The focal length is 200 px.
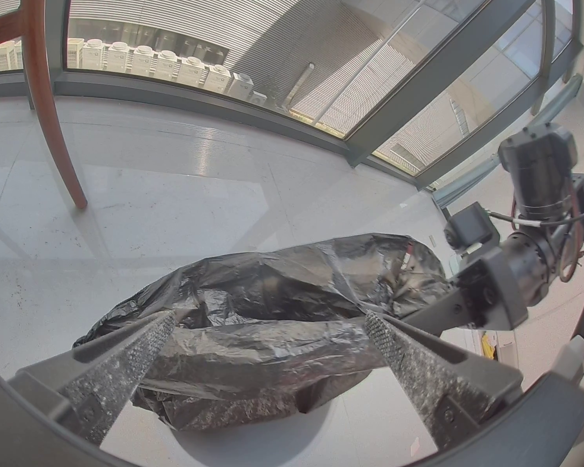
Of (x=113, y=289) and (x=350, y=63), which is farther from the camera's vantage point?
(x=350, y=63)

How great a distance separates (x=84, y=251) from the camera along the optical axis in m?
0.283

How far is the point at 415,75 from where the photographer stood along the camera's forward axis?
81.9cm

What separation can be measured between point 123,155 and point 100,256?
300 millimetres

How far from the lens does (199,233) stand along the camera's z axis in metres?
0.478

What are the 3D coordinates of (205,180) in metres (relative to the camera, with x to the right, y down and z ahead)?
(-0.258, -0.157, 0.560)

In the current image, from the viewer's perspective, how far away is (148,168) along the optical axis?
0.454 meters

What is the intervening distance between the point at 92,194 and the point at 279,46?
0.775 meters

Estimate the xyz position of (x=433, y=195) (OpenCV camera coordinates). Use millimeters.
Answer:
(1997, -491, 2553)

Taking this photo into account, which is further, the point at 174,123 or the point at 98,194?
the point at 174,123

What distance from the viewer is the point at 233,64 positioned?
1.855 feet

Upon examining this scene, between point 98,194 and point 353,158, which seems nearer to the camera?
point 98,194

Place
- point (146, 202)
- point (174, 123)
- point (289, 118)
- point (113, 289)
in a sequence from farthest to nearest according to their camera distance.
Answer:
point (289, 118) > point (174, 123) > point (146, 202) > point (113, 289)

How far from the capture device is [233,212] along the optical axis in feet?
1.892

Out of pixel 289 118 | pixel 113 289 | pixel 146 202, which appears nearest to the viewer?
pixel 113 289

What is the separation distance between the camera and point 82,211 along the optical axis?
0.991ft

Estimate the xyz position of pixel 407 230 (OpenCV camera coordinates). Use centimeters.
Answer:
(82.8, -0.7, 138.1)

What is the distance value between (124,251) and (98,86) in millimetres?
565

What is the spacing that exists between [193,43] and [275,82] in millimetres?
359

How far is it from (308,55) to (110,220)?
34.60 inches

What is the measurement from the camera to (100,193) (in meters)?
0.342

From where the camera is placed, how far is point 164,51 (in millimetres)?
415

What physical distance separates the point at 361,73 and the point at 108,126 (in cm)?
106.2
